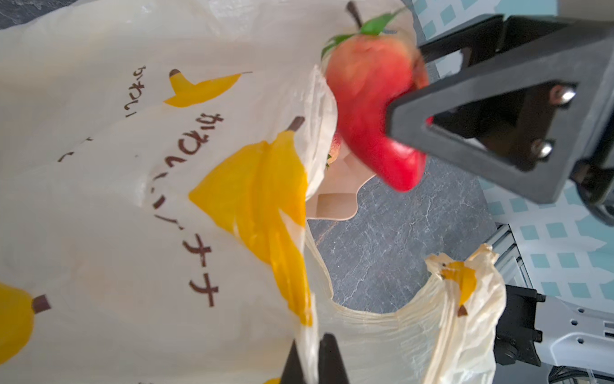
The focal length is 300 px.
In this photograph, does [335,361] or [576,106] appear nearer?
[335,361]

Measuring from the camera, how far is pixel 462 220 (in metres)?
0.593

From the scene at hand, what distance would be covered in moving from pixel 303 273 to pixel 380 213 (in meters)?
0.414

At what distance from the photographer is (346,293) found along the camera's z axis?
415 millimetres

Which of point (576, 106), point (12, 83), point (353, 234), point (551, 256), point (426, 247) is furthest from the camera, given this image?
point (551, 256)

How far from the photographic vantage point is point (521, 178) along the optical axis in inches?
5.14

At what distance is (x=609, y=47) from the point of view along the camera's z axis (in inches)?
3.94

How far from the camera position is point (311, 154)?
10.5 cm

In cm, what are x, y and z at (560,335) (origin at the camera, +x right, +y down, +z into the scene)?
(28.8, 15.2, 34.5)

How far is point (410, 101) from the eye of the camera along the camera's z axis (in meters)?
0.122

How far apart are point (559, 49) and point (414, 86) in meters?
0.051

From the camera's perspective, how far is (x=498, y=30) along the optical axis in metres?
0.162

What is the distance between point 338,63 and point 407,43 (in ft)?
0.106

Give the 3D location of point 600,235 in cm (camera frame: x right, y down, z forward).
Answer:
(54.3, 7.5, 55.3)

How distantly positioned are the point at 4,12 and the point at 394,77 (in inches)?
14.61

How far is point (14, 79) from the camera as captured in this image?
23.2 cm

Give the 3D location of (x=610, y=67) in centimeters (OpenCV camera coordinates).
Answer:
(10.6, -4.1, 10.3)

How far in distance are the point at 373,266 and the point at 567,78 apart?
0.372 meters

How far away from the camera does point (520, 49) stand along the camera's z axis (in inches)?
4.56

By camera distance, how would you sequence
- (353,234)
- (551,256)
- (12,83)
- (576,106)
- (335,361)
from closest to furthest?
(335,361) → (576,106) → (12,83) → (353,234) → (551,256)

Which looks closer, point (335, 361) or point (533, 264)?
point (335, 361)

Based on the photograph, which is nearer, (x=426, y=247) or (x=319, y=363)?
(x=319, y=363)

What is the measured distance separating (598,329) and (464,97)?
0.376m
